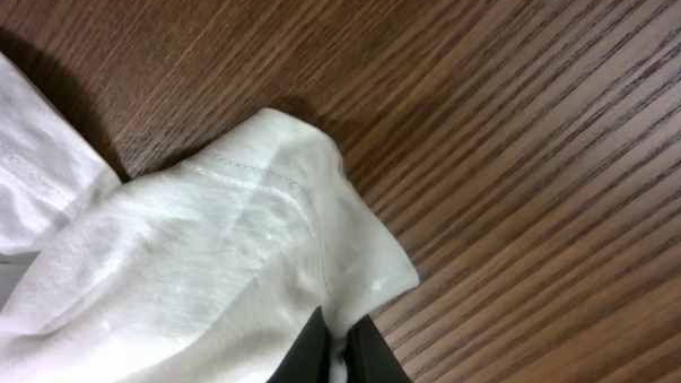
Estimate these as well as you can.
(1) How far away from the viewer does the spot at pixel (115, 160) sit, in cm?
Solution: Somewhere near 12.4 centimetres.
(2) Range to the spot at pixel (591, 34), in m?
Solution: I'd say 0.100 metres.
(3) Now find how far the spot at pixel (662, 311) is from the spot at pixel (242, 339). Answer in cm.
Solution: Somewhere around 14.9 centimetres.
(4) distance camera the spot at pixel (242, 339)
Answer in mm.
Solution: I'd say 135 millimetres.
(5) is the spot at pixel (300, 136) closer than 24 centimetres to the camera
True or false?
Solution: True
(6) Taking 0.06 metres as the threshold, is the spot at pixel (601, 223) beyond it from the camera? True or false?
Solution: True
